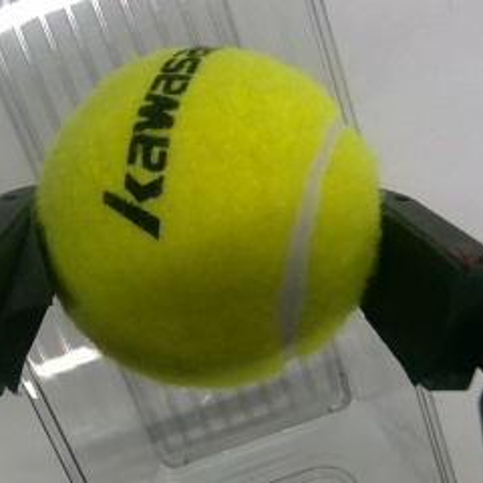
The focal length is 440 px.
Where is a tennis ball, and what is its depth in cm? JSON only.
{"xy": [208, 194], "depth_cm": 7.0}
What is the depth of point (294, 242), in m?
0.072
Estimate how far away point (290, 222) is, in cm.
7.1
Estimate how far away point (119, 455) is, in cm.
19.7
